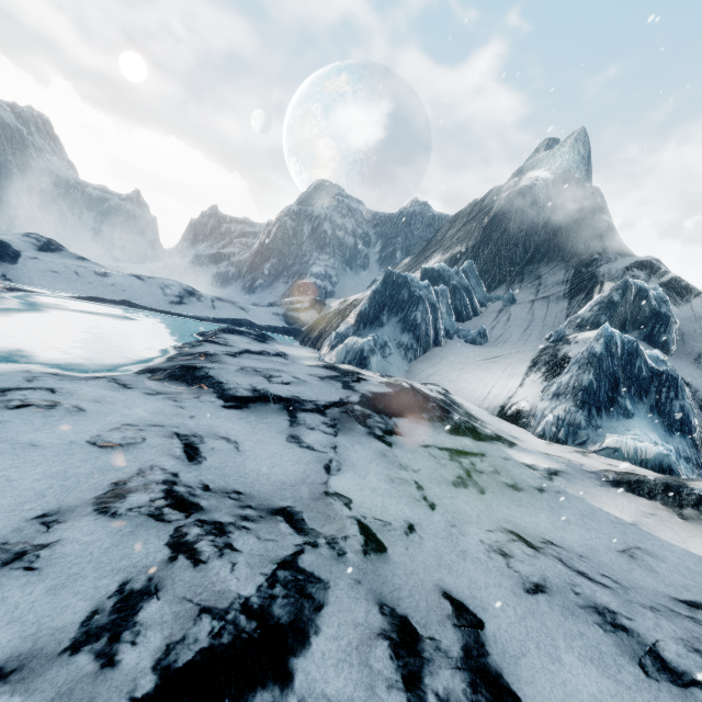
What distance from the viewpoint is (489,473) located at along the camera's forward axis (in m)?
9.12

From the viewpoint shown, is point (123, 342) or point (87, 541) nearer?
point (87, 541)

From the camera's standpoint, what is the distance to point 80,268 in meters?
33.2

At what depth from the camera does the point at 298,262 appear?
6575cm

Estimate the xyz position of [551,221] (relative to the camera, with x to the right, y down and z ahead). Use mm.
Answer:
(22759, -14778, 39906)

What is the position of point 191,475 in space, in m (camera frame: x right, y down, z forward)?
(-2.53, 1.97, 5.55)

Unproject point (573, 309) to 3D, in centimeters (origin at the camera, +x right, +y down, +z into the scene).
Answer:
(1860, -344, 2939)

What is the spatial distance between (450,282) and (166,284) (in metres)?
29.5

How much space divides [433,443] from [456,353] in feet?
50.3

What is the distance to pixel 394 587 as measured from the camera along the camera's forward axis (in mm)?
4258

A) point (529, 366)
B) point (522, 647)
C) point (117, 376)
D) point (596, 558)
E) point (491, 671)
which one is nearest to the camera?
point (491, 671)

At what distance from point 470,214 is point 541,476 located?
4235cm

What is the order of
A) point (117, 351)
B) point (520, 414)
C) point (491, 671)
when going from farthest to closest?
point (520, 414), point (117, 351), point (491, 671)

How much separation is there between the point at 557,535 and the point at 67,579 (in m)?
7.89

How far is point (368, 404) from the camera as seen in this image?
11086mm

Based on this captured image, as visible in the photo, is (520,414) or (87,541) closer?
(87,541)

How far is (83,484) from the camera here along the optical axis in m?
4.78

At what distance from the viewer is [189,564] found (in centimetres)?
346

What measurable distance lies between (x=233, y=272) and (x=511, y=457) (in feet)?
214

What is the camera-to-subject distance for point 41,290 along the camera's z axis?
92.4 ft

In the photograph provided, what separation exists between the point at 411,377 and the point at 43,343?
1739 cm

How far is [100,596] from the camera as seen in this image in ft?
9.99

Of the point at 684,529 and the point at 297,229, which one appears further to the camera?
the point at 297,229
